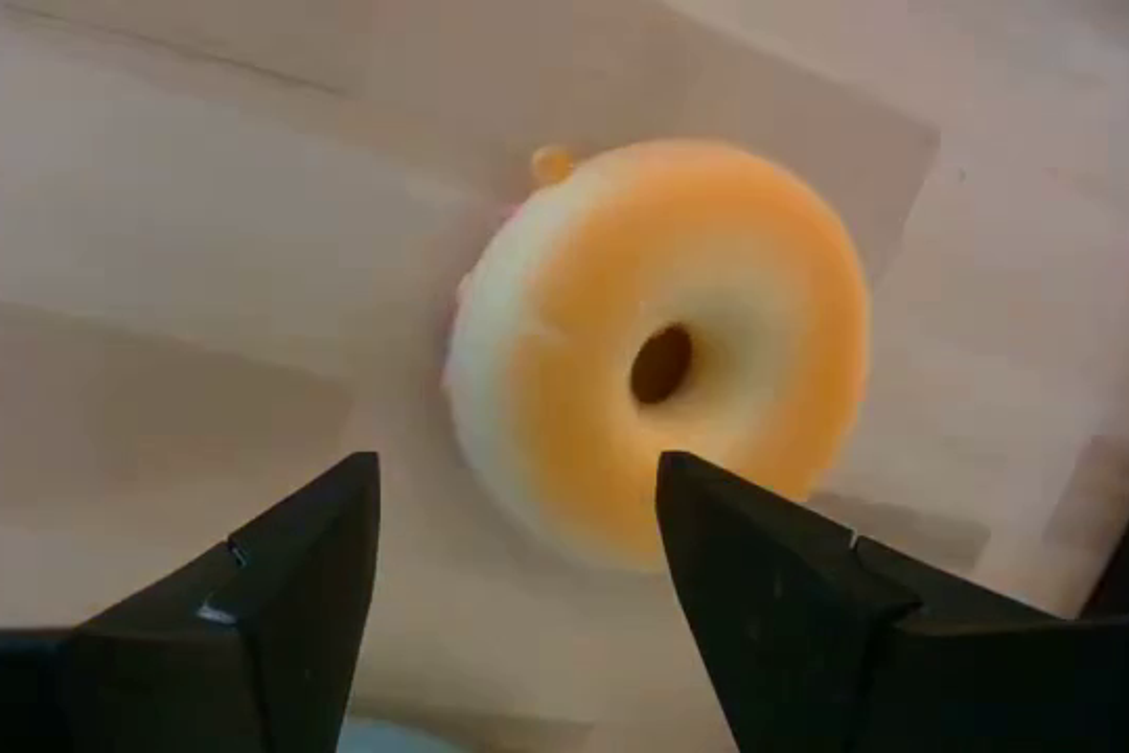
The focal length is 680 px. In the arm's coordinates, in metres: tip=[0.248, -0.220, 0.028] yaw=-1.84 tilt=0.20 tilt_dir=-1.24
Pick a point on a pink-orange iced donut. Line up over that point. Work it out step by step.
Pink-orange iced donut: pixel (661, 356)
Spot straight below the gripper: (500, 435)
Error right in the picture ≈ 0.038 m
Error up in the picture ≈ 0.012 m
Picture right, in the arm's axes = (cos(yaw), sin(yaw)) = (cos(-1.84), sin(-1.84)) = (-0.266, -0.964)
Picture up, in the arm's axes = (-sin(yaw), cos(yaw)) = (0.964, -0.266)
Move = error right × picture right + error up × picture up = 0.038 × (-0.266, -0.964) + 0.012 × (0.964, -0.266) = (0.001, -0.040) m
Target = tip + move = (0.248, -0.220) + (0.001, -0.040) = (0.249, -0.260) m
Length of the move = √(0.001² + (-0.040)²) = 0.040 m
Lined up before the move (within 0.02 m)? 0.040 ≥ 0.02, so no
